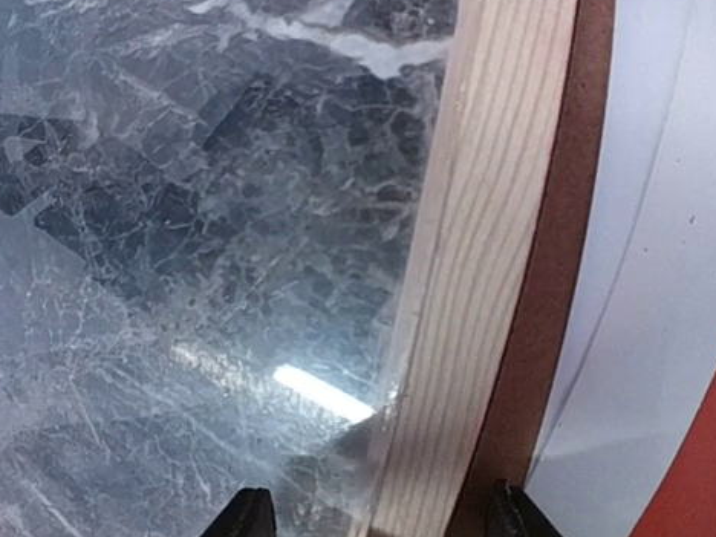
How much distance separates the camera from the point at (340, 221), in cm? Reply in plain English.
The camera is 10.5 cm from the point at (340, 221).
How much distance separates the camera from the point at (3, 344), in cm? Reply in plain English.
The camera is 15.9 cm from the point at (3, 344).
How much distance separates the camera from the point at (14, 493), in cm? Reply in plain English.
The camera is 17.8 cm from the point at (14, 493).
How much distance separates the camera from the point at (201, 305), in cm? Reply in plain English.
The camera is 12.1 cm from the point at (201, 305).
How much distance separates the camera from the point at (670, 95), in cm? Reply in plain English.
The camera is 7.4 cm from the point at (670, 95).
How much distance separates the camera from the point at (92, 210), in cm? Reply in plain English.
The camera is 13.1 cm from the point at (92, 210).
